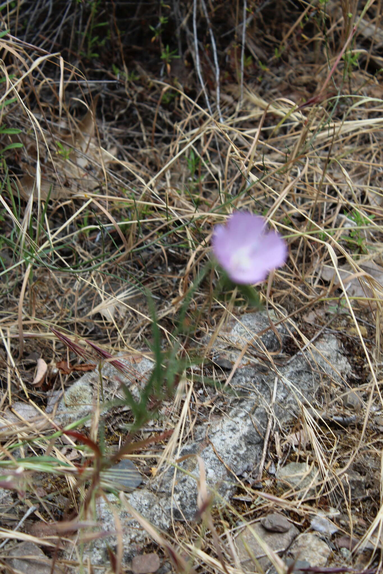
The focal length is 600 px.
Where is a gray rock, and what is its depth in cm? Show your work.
Location: (221, 432)
Edge pixels: (92, 563), (327, 338)
Size in the image = sqrt((327 - 92)**2 + (563 - 338)**2) = 325 px
True size ~ 16.6 cm
Depth = focal length * true size / size in the image = 600 * 16.6 / 325 = 30.6 cm
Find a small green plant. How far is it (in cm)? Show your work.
Location: (357, 231)
Edge pixels: (357, 211), (360, 252)
Size in the image = sqrt((360 - 357)**2 + (252 - 211)**2) = 41 px
True size ~ 2.6 cm
Depth = focal length * true size / size in the image = 600 * 2.6 / 41 = 38.0 cm
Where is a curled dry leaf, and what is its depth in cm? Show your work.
Location: (64, 162)
Edge pixels: (15, 194), (96, 139)
Size in the image = sqrt((96 - 15)**2 + (194 - 139)**2) = 98 px
True size ~ 6.9 cm
Depth = focal length * true size / size in the image = 600 * 6.9 / 98 = 42.2 cm
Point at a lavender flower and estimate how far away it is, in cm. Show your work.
Location: (247, 248)
Edge pixels: (216, 225), (275, 267)
Size in the image = sqrt((275 - 216)**2 + (267 - 225)**2) = 72 px
True size ~ 3.1 cm
Depth = focal length * true size / size in the image = 600 * 3.1 / 72 = 25.8 cm
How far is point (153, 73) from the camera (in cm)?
48.4
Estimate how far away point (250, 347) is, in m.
0.340
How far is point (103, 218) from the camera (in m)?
0.404
